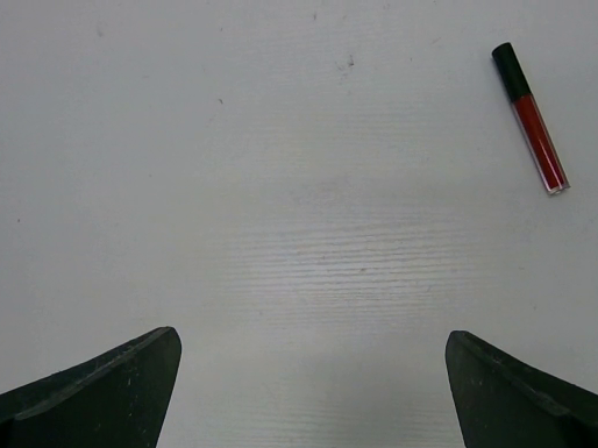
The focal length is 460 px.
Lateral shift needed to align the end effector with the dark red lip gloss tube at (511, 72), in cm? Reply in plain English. For the fingers to line up with the dark red lip gloss tube at (511, 72), the hand should shift 12.1cm right.
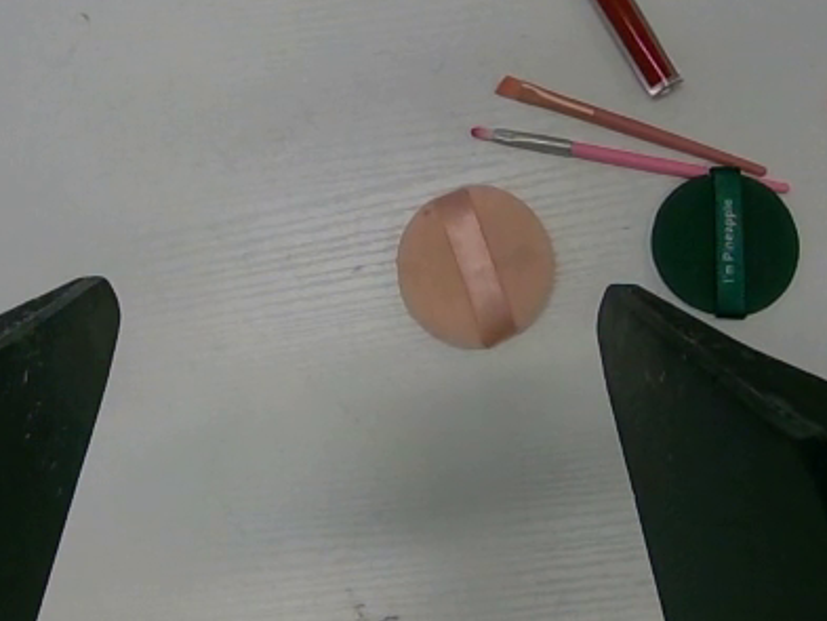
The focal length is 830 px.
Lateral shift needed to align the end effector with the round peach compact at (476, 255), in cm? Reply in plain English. For the fingers to line up with the round peach compact at (476, 255), the hand should shift 3.7cm right.
